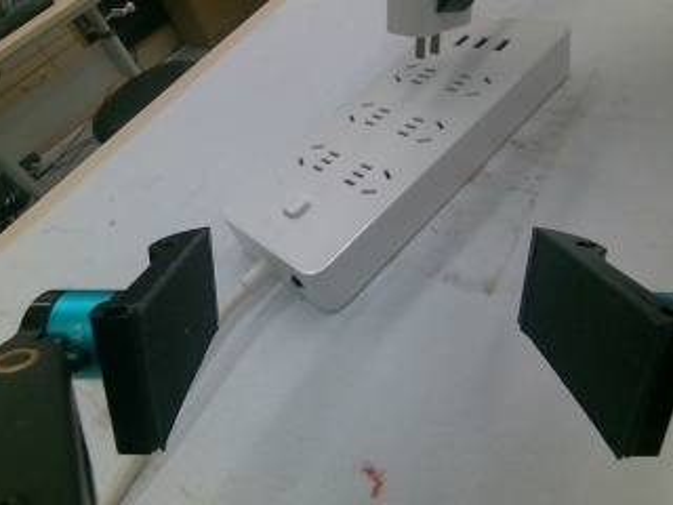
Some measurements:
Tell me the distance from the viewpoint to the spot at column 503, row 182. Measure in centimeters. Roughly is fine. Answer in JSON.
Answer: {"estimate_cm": 24}
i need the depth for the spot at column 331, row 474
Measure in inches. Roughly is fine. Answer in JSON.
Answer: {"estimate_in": 7}
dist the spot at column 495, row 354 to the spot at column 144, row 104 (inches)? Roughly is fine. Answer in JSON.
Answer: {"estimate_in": 44}
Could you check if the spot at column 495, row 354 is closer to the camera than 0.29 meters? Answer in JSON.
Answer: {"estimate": true}
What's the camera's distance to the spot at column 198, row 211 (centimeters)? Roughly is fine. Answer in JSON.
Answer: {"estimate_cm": 31}
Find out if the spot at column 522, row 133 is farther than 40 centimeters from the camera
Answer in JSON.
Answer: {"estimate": false}
